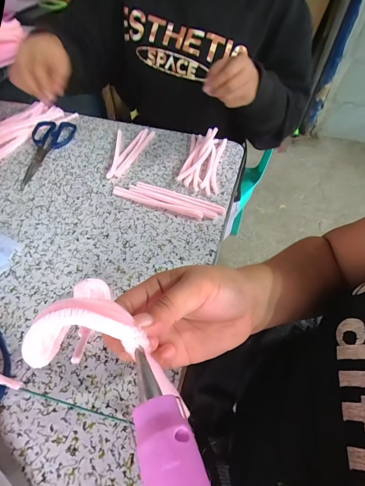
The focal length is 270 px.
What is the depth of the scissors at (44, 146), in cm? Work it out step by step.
Edges: (76, 129), (20, 186)
True size across the view ≈ 14.2 cm
Size in pixels = sqrt((76 - 20)^2 + (186 - 129)^2) = 80 px
Depth = focal length * true size / size in pixels = 270 * 14.2 / 80 = 47.9 cm
